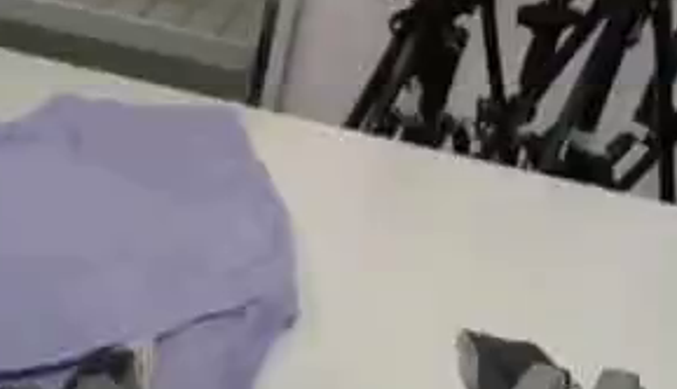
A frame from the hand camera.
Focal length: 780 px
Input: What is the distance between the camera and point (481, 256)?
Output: Its depth is about 53.5 centimeters.
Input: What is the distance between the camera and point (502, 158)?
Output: Its depth is about 121.4 centimeters.
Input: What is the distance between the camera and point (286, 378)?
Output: Its depth is about 37.7 centimeters.
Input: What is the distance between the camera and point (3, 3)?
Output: Its depth is about 104.9 centimeters.
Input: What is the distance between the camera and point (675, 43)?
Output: Its depth is about 123.9 centimeters.
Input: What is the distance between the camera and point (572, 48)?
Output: Its depth is about 116.9 centimeters.
